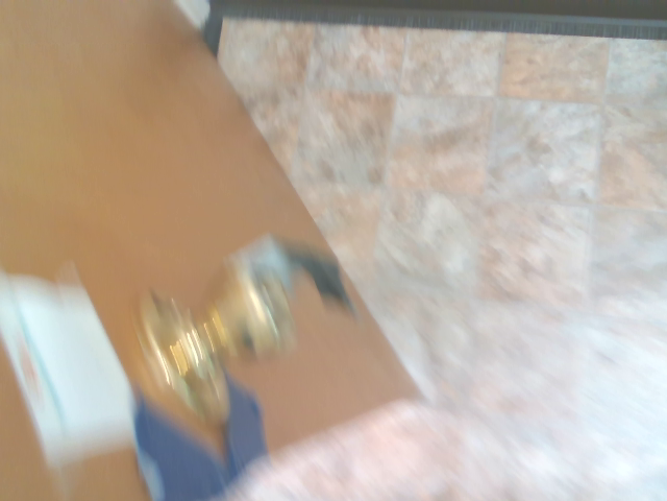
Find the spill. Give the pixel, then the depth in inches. I don't see a spill.
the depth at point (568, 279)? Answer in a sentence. The range from the camera to point (568, 279) is 44.8 inches.
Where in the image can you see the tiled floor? (500, 209)
